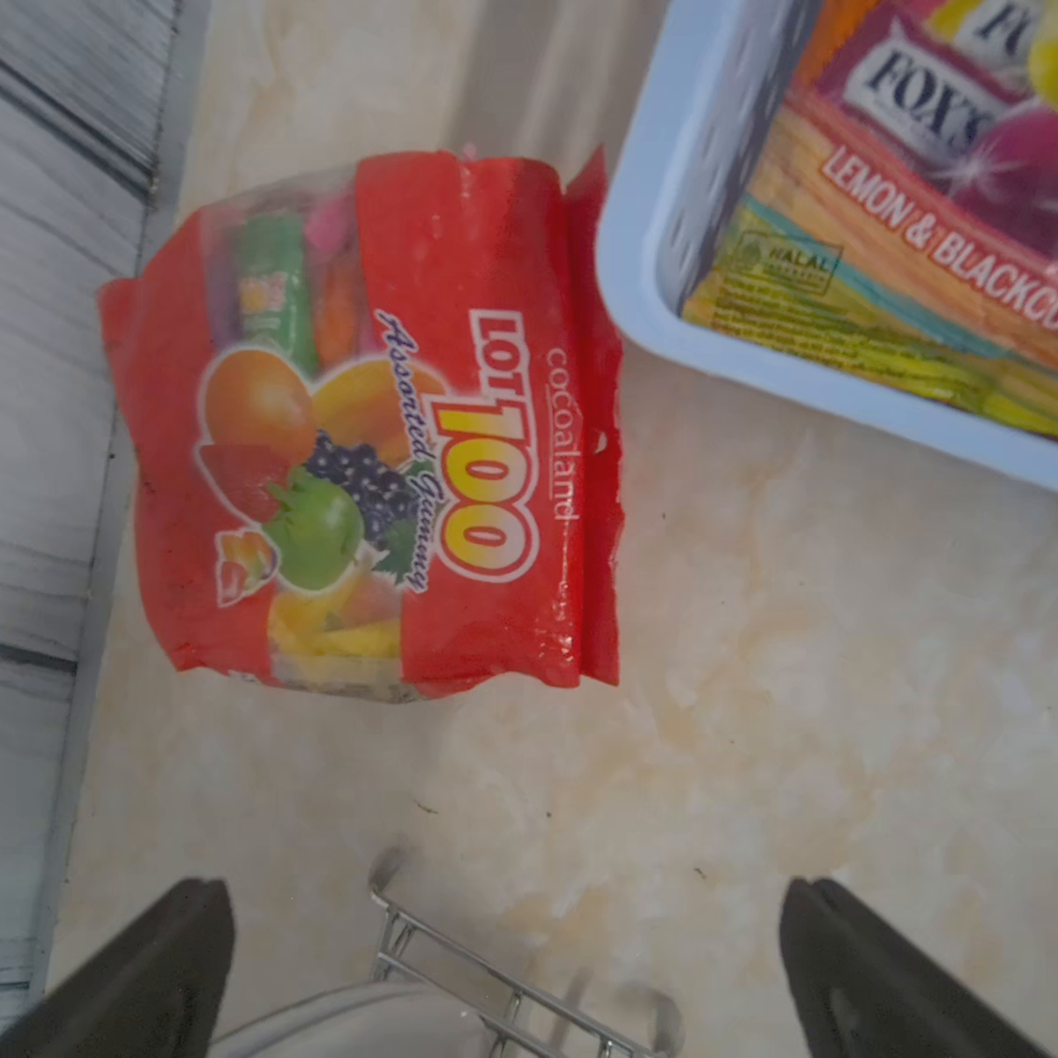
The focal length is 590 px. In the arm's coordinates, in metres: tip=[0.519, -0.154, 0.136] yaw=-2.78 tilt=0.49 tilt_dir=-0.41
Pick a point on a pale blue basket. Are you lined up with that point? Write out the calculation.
Pale blue basket: at (728, 46)
Where the gripper would land: (609, 670)
Error right in the picture: about 0.030 m
Error up in the picture: about 0.130 m
Picture right, in the arm's axes = (cos(yaw), sin(yaw)) = (cos(-2.78), sin(-2.78)) = (-0.935, -0.354)
Picture up, in the arm's axes = (-sin(yaw), cos(yaw)) = (0.354, -0.935)
Move = error right * picture right + error up * picture up = 0.030 * (-0.935, -0.354) + 0.130 * (0.354, -0.935) = (0.018, -0.132) m
New position = tip + move = (0.519, -0.154) + (0.018, -0.132) = (0.537, -0.286) m
Length of the move = sqrt(0.018^2 + (-0.132)^2) = 0.133 m
Lined up (within 0.02 m)? 0.133 >= 0.02, so no
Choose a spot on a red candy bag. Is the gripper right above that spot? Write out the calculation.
Red candy bag: at (364, 343)
Where the gripper would land: (609, 670)
Error right in the picture: about -0.056 m
Error up in the picture: about 0.095 m
Picture right, in the arm's axes = (cos(yaw), sin(yaw)) = (cos(-2.78), sin(-2.78)) = (-0.935, -0.354)
Picture up, in the arm's axes = (-sin(yaw), cos(yaw)) = (0.354, -0.935)
Move = error right * picture right + error up * picture up = -0.056 * (-0.935, -0.354) + 0.095 * (0.354, -0.935) = (0.086, -0.069) m
New position = tip + move = (0.519, -0.154) + (0.086, -0.069) = (0.605, -0.223) m
Length of the move = sqrt(0.086^2 + (-0.069)^2) = 0.110 m
Lined up (within 0.02 m)? 0.110 >= 0.02, so no
